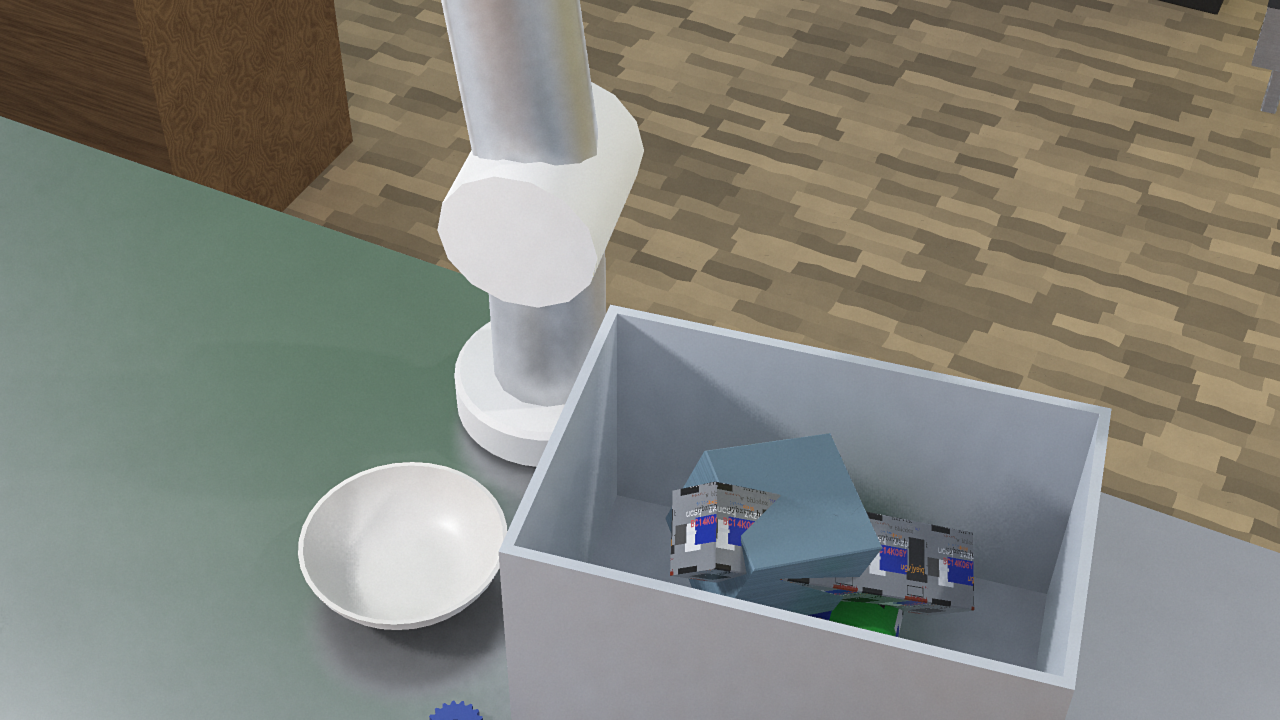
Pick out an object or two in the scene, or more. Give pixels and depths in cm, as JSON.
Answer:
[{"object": "box", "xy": [794, 524], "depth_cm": 91.9}]

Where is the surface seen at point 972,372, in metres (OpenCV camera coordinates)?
(0.473, 0.018, 2.404)

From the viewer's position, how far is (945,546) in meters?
1.002

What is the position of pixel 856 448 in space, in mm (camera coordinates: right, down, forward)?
(133, 54, 1040)

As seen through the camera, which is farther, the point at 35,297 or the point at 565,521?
the point at 35,297

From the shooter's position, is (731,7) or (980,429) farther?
(731,7)

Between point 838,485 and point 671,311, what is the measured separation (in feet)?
5.092

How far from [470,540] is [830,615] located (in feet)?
0.825

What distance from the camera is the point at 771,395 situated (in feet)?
3.378

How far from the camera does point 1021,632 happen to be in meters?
1.059

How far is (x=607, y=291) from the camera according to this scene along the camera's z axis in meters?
2.518

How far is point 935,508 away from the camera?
1056 millimetres

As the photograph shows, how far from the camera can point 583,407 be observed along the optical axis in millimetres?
984

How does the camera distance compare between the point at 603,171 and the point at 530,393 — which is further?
the point at 530,393

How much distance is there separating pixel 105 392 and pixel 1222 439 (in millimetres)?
1622

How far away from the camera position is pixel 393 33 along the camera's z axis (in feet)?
9.832

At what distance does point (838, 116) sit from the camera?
283.4 centimetres

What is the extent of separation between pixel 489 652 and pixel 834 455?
0.257 meters
